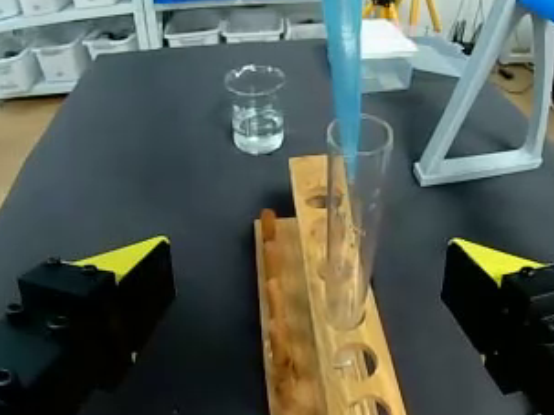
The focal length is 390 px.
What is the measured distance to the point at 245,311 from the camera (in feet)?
0.985

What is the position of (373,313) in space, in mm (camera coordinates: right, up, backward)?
(51, -60, -201)

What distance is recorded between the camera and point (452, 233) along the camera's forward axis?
1.111 feet

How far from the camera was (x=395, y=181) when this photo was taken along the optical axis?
393 millimetres

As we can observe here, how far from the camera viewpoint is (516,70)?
216.6 cm

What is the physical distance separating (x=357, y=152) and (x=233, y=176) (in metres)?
0.309

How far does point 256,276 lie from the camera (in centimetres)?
32.4

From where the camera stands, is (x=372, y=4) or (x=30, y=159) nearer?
(x=30, y=159)

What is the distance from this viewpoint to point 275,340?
0.257m

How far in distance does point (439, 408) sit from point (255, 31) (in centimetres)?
196.5

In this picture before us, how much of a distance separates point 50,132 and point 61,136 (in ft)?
0.082

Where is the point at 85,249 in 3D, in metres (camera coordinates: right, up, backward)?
(-0.183, -0.050, -0.340)

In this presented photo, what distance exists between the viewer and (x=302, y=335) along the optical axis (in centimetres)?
25.6

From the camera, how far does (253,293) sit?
312mm

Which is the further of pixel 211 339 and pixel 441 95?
pixel 441 95

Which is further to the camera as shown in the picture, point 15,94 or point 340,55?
point 15,94

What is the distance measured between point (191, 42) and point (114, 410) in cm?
187.5

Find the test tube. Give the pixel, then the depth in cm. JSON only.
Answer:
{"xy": [351, 231], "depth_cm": 13.6}

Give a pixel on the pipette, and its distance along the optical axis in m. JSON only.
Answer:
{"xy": [346, 48], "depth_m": 0.079}
